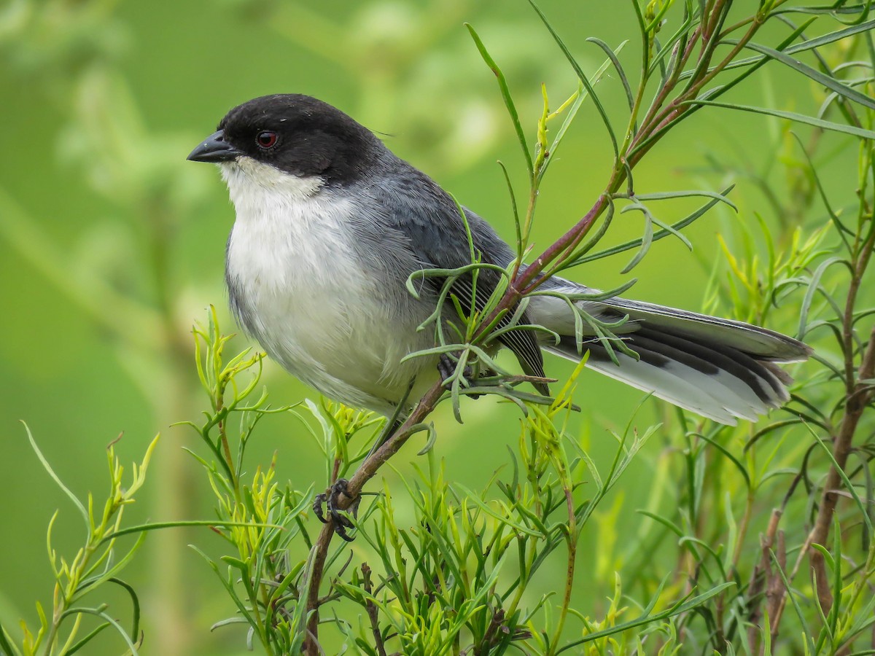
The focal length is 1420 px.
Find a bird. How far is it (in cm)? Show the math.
Position in the image: (411, 224)
Opposite edges: (192, 159), (779, 404)
Size in the image = √((779 − 192)² + (404 − 159)²) = 636 px
Physical size ≈ 12.7 cm
Depth = focal length × physical size / size in the image = 1420 × 12.7 / 636 = 28.4 cm
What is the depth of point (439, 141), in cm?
37.0
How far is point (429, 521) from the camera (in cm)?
19.8
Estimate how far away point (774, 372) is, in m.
0.24
